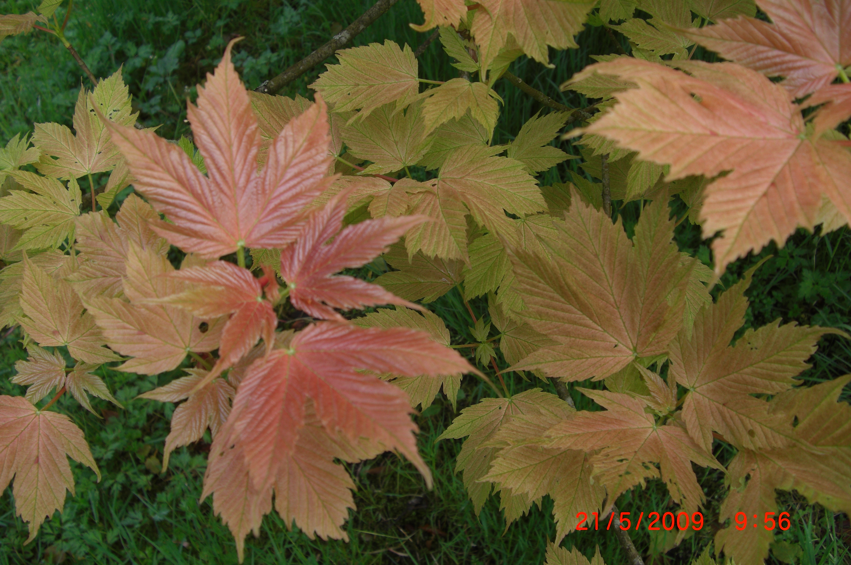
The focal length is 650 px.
> Not the pixel distance, the real one: how far is the green leaf @ (x=369, y=78) from the brown branch @ (x=548, y=100)? Give it in centimetres.
16.9
> i need the depth for the brown branch @ (x=548, y=100)
Give it in centimetres.
56.7
> How wide is the brown branch @ (x=548, y=100), for grasping purposes? Give it in centimetres.
0.7
